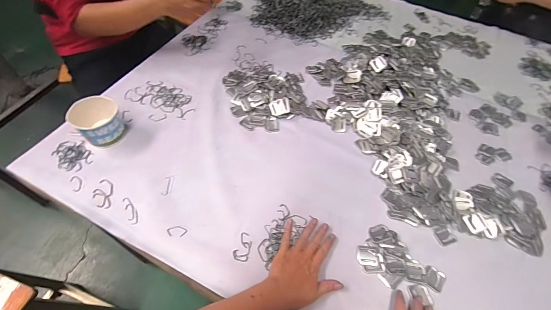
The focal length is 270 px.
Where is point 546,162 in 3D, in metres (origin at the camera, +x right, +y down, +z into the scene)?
(0.677, 0.018, 0.680)

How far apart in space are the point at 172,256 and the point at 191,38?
648mm

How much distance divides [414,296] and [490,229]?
0.740 feet

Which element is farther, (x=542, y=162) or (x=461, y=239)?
(x=542, y=162)

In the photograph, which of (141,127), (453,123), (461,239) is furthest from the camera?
(453,123)

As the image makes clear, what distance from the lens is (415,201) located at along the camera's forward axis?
1.881 ft

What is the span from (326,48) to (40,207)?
140.1 centimetres

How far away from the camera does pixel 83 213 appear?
504 mm

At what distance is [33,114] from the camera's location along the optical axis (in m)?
1.250

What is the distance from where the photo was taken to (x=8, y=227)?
121.1 cm

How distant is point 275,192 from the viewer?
575 mm

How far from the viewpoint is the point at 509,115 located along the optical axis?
2.433ft

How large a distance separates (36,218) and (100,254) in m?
0.341

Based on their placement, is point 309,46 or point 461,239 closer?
point 461,239

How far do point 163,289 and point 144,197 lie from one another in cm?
80.0

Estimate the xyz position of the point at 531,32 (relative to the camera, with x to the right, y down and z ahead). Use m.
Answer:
(0.898, -0.431, 0.956)

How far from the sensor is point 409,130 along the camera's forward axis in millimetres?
656

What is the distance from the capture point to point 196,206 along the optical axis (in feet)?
1.770

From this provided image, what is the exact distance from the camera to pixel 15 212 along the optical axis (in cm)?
123.3

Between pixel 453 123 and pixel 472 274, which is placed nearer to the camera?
pixel 472 274

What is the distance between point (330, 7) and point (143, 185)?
0.856 m

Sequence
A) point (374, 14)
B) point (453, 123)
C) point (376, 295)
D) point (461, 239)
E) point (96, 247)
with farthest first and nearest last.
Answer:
point (96, 247), point (374, 14), point (453, 123), point (461, 239), point (376, 295)

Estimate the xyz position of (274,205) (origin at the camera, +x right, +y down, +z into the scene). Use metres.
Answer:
(-0.002, 0.103, 0.560)
